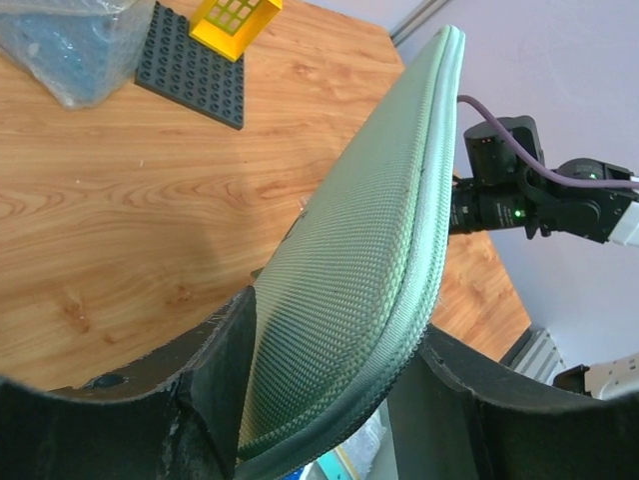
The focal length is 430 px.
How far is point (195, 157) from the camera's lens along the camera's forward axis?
463 millimetres

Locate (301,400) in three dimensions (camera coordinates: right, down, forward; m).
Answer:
(-0.005, 0.043, 0.115)

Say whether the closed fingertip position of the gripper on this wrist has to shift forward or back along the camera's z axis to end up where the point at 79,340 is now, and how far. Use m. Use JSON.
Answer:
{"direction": "forward", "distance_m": 0.174}

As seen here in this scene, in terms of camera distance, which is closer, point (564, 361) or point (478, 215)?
point (478, 215)

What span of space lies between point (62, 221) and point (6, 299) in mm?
74

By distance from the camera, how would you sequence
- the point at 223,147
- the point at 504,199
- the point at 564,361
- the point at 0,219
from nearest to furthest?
the point at 0,219, the point at 504,199, the point at 223,147, the point at 564,361

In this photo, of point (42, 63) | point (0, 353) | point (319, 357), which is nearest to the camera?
point (319, 357)

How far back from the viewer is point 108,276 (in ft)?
1.168

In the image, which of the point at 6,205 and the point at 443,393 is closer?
the point at 443,393

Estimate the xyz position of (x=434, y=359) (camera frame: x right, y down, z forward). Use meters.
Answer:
(0.023, 0.024, 0.085)

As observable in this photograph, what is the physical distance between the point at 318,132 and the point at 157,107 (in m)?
0.244

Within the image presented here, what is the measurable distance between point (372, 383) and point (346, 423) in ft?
0.041

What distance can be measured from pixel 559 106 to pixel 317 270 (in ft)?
2.781

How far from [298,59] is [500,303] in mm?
566

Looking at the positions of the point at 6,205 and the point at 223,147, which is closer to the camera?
the point at 6,205

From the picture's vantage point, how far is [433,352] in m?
0.089

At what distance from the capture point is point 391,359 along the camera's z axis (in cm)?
10.5

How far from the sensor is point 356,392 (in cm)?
10.4

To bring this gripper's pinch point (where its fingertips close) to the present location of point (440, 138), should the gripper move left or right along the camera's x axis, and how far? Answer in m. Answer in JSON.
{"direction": "right", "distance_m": 0.038}

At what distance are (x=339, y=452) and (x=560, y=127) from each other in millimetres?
738

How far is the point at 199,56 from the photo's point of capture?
51.3cm

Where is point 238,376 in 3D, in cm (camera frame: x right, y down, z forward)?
(-2.1, 3.5, 11.0)

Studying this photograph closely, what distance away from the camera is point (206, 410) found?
0.079 meters

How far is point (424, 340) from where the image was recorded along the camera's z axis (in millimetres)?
98

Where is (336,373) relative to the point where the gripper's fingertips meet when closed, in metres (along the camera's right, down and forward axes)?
(0.005, 0.015, -0.040)

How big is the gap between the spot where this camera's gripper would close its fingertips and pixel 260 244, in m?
0.334

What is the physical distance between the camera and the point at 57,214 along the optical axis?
1.141 feet
